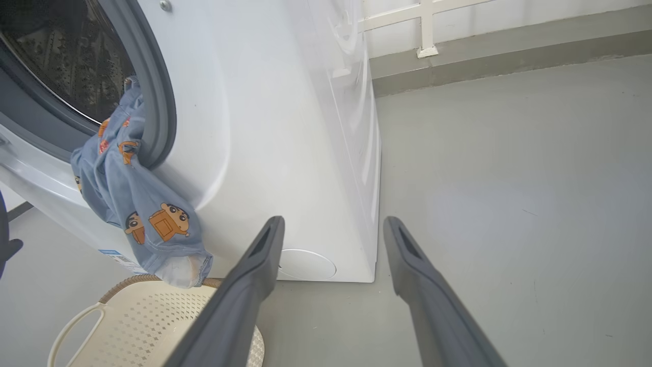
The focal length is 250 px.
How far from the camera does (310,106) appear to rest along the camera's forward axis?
196 millimetres

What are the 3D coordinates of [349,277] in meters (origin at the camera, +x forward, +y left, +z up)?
(0.399, -0.039, -0.156)

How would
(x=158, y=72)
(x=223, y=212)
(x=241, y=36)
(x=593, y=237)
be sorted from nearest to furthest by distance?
(x=241, y=36) → (x=158, y=72) → (x=223, y=212) → (x=593, y=237)

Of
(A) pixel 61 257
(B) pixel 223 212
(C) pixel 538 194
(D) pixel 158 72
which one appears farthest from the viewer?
(A) pixel 61 257

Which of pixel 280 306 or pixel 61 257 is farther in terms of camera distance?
pixel 61 257

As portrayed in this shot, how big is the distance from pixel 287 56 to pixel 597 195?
0.561 meters

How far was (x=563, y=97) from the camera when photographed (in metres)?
0.601

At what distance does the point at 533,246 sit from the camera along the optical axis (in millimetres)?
383

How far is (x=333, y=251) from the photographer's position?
34.7 centimetres

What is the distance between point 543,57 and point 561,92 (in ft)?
0.481

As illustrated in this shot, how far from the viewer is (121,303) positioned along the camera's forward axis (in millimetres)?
408

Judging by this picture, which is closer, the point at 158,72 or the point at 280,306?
the point at 158,72

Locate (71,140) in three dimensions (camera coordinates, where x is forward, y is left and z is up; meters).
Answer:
(0.336, 0.363, 0.057)

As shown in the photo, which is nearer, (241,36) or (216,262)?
(241,36)

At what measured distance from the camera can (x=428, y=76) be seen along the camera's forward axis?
787 millimetres

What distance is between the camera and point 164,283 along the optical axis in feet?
1.298

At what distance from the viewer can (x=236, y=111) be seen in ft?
0.690

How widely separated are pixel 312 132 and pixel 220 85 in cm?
8.4

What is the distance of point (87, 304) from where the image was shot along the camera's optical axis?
57.0 centimetres

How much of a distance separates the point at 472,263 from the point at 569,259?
0.136 metres

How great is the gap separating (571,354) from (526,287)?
0.089 meters

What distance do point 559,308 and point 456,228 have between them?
17.4 cm

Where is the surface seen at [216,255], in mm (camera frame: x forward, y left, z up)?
(422, 187, -128)
